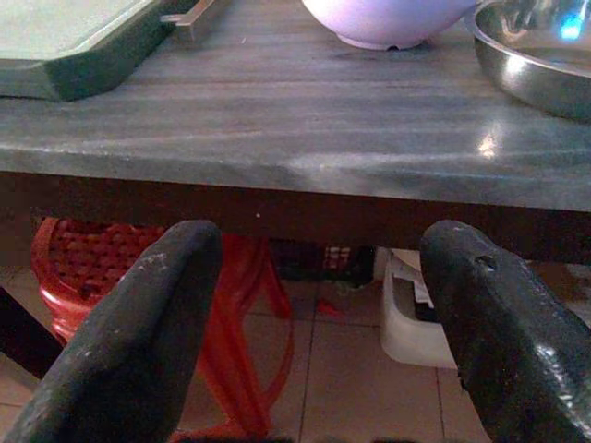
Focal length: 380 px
The surface at [152, 20] is how far from the camera? about 29.8 cm
Which object, the surface at [443, 72] or the surface at [336, 333], has more distance to the camera? the surface at [336, 333]
is the surface at [152, 358] nearer to camera compared to the surface at [71, 41]
(Y/N) Y
Give me the range from the camera to the surface at [271, 297]. about 86.9 cm
Can you tell how far the surface at [294, 324] is from the camera? about 87.3 cm
Estimate the true distance between the surface at [294, 324] and the surface at [152, 20]. about 70.9 cm
How far are the surface at [71, 41] and the surface at [443, 72] from each other? about 25.4 cm
